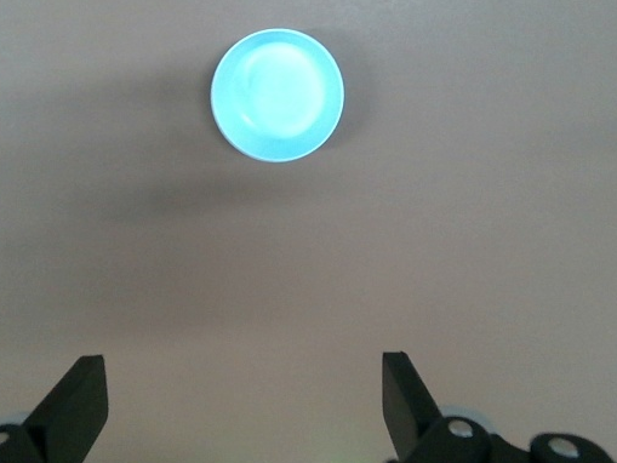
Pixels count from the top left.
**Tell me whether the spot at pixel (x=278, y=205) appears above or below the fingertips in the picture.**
Above.

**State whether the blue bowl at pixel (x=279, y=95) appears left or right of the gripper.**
Right.

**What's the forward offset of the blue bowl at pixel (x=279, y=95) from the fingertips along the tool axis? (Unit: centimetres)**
About 31.4 cm.

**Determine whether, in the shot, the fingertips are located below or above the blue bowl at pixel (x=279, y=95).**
Below.

